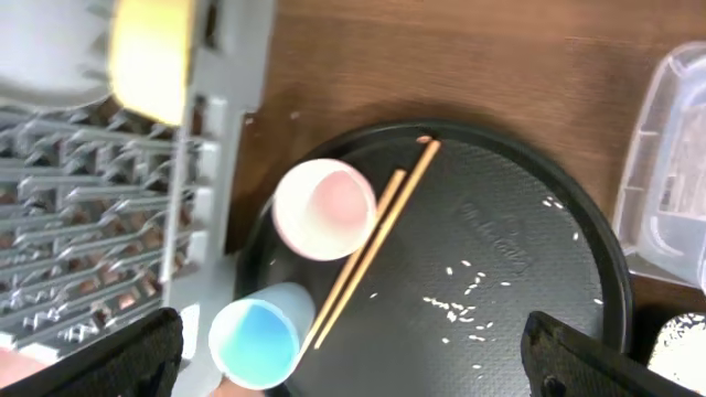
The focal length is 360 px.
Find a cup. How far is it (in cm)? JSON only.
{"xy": [324, 194], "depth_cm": 32.0}
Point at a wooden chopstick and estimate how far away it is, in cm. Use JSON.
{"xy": [432, 148], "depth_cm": 32.8}
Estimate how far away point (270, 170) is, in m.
0.37
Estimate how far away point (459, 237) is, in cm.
33.4
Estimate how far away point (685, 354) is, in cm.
30.4
